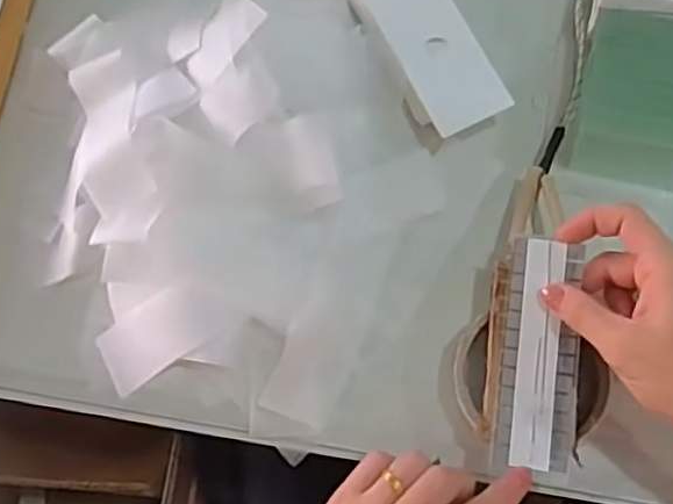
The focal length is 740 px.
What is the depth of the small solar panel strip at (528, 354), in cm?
41.8
